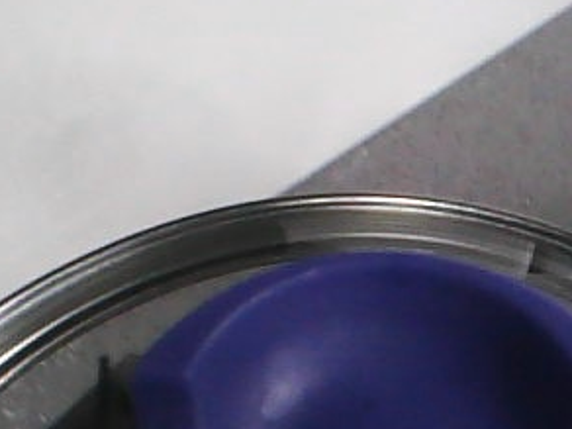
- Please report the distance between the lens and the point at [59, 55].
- about 0.380 meters
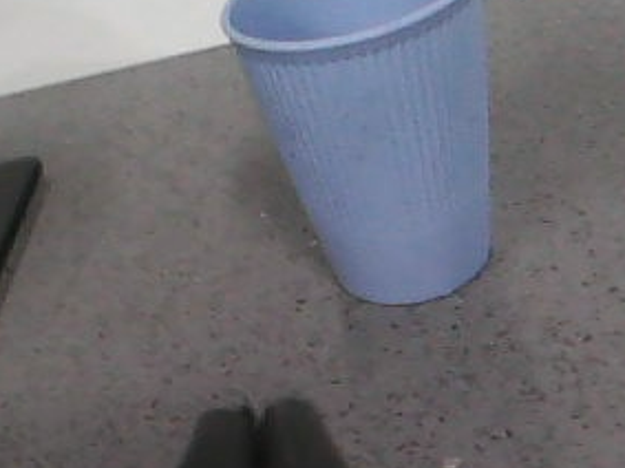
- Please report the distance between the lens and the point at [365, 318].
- about 0.365 meters
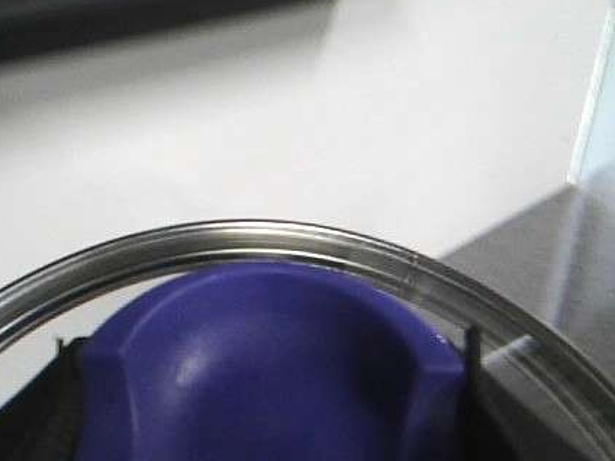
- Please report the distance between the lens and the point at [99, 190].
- about 0.399 meters
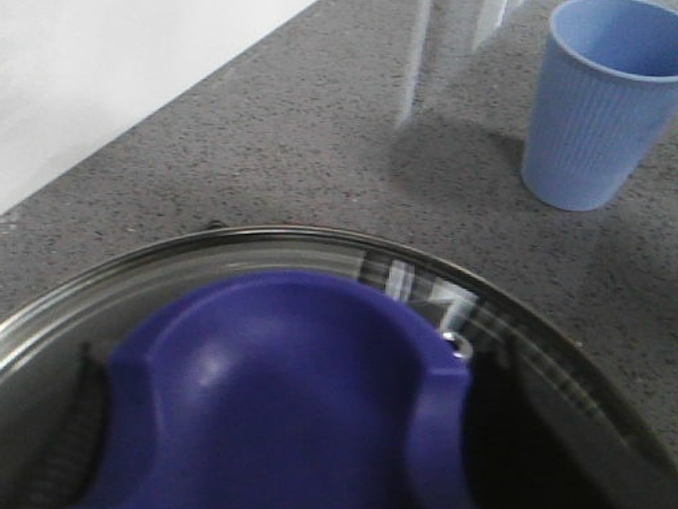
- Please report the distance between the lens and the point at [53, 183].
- about 0.387 meters
